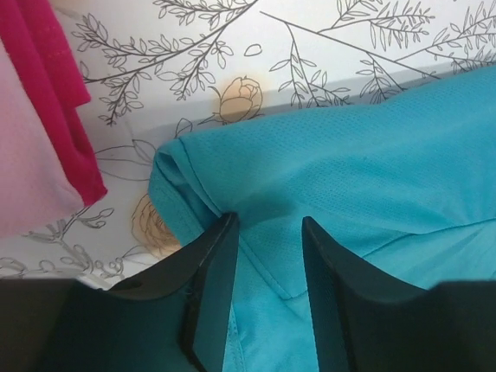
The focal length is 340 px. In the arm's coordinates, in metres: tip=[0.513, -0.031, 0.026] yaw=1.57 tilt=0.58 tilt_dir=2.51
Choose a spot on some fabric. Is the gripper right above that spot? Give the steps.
Fabric: at (31, 34)
Going straight down, the gripper lands at: (265, 218)
Gap right in the image ~ -0.069 m
Gap up in the image ~ 0.076 m
Image right, in the arm's axes = (cos(yaw), sin(yaw)) = (cos(1.57), sin(1.57)) = (0.001, 1.000)
Image up, in the arm's axes = (-sin(yaw), cos(yaw)) = (-1.000, 0.001)
Move = gap right * image right + gap up * image up = -0.069 * (0.001, 1.000) + 0.076 * (-1.000, 0.001) = (-0.076, -0.069) m
Target = tip + move = (0.513, -0.031) + (-0.076, -0.069) = (0.437, -0.100) m
Length of the move = sqrt((-0.076)**2 + (-0.069)**2) = 0.103 m
Lined up (within 0.02 m)? 0.103 >= 0.02, so no
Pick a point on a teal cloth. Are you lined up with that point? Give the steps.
Teal cloth: at (429, 181)
Going straight down, the gripper lands at: (265, 218)
Gap right in the image ~ 0.086 m
Gap up in the image ~ 0.007 m
Image right, in the arm's axes = (cos(yaw), sin(yaw)) = (cos(1.57), sin(1.57)) = (0.001, 1.000)
Image up, in the arm's axes = (-sin(yaw), cos(yaw)) = (-1.000, 0.001)
Move = gap right * image right + gap up * image up = 0.086 * (0.001, 1.000) + 0.007 * (-1.000, 0.001) = (-0.007, 0.086) m
Target = tip + move = (0.513, -0.031) + (-0.007, 0.086) = (0.506, 0.055) m
Length of the move = sqrt((-0.007)**2 + 0.086**2) = 0.086 m
Lined up (within 0.02 m)? 0.086 >= 0.02, so no
